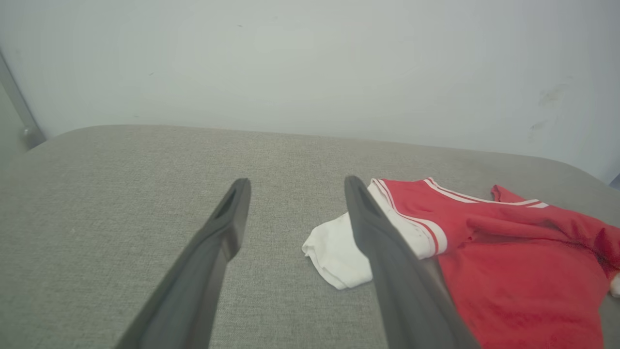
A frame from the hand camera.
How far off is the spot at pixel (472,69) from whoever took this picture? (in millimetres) about 579 millimetres
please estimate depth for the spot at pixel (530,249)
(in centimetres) about 22.8 centimetres
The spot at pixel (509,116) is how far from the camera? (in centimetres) about 65.6 centimetres
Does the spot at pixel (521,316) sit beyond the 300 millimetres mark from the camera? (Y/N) N
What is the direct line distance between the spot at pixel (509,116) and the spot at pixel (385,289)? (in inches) about 32.7 inches
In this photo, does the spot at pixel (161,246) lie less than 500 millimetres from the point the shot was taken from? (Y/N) Y
